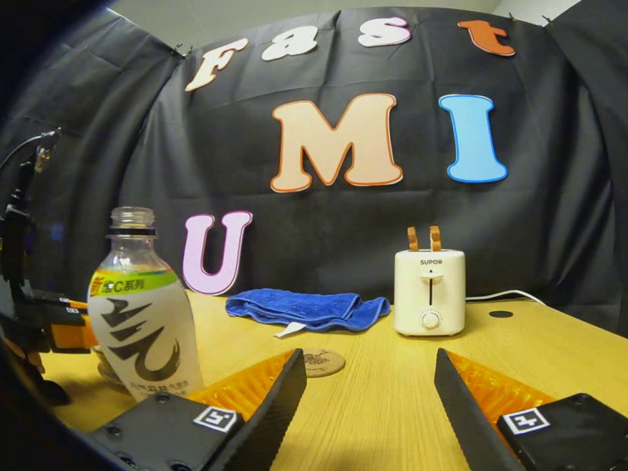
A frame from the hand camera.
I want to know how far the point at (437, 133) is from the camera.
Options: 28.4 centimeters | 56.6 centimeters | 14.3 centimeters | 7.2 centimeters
56.6 centimeters
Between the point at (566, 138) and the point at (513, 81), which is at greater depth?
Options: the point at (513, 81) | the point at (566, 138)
the point at (513, 81)
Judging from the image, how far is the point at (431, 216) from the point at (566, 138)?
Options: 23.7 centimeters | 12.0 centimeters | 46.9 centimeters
46.9 centimeters
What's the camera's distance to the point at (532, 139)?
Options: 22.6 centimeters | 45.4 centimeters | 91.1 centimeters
45.4 centimeters
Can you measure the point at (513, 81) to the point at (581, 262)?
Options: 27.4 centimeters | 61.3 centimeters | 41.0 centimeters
61.3 centimeters
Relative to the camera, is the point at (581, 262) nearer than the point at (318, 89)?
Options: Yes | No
Yes
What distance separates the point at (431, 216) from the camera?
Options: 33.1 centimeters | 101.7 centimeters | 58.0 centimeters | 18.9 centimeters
58.0 centimeters
